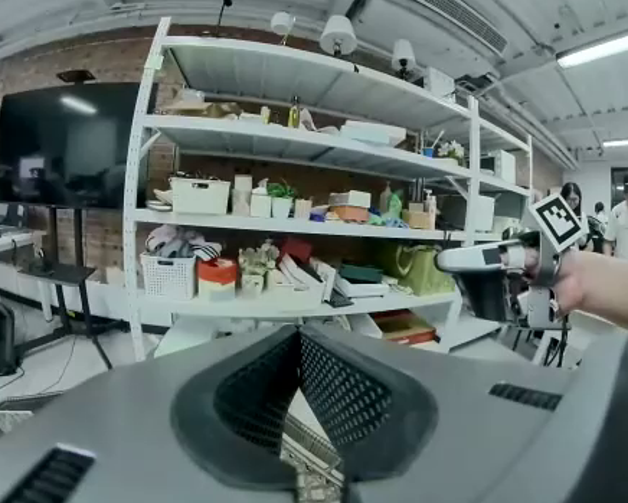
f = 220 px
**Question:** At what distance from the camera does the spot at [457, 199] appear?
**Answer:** It's 150.5 cm away.

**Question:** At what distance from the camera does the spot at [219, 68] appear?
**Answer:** It's 87.5 cm away.

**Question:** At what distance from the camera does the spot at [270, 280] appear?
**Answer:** It's 116.1 cm away.

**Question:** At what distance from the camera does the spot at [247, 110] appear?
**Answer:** It's 129.9 cm away.

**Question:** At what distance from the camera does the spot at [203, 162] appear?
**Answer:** It's 130.3 cm away.

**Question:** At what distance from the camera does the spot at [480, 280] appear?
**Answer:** It's 23.5 cm away.

